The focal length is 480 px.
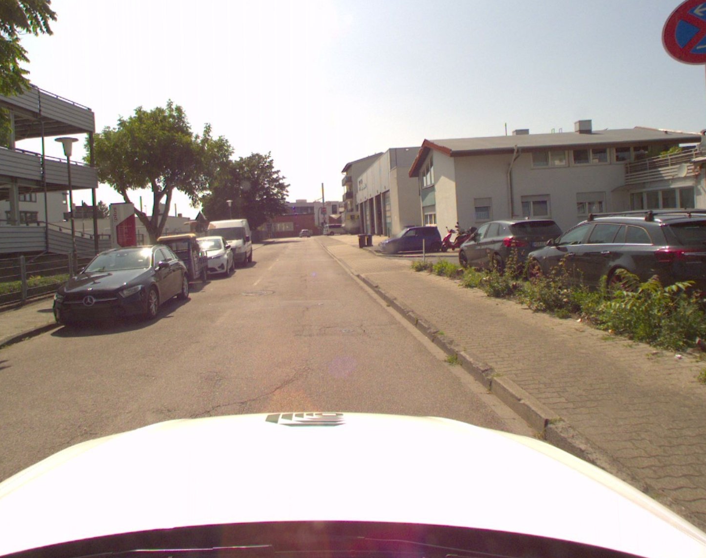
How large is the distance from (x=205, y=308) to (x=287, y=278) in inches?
237

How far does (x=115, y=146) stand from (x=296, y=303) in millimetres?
21967

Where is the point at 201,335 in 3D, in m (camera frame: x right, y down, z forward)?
(-2.31, 0.84, 7.10)

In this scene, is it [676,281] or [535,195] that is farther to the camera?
[535,195]

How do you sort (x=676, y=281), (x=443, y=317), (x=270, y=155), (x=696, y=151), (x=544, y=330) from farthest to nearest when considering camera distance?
(x=270, y=155) > (x=696, y=151) > (x=443, y=317) > (x=544, y=330) > (x=676, y=281)

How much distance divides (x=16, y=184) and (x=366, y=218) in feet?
176

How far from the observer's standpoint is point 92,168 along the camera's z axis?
27604 mm

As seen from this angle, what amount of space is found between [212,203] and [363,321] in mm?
60257

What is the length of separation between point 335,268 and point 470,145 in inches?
544

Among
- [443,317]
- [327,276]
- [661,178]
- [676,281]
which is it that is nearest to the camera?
[676,281]

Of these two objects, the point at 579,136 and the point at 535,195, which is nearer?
the point at 535,195

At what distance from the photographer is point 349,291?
12.3 metres

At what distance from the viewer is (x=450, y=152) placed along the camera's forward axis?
26236 millimetres

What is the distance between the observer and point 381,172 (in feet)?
171

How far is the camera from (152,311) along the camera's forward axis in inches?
350

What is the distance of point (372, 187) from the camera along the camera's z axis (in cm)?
5913

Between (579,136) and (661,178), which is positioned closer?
(661,178)

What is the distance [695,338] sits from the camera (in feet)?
17.0

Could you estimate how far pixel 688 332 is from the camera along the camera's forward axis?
5.57 meters

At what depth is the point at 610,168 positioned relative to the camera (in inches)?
1115

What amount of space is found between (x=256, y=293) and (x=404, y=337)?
6.17 meters

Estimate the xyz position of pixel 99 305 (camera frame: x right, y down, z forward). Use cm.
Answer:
(-452, 47, 810)

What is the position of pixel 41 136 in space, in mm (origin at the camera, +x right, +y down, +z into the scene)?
(-13910, -6224, 19299)
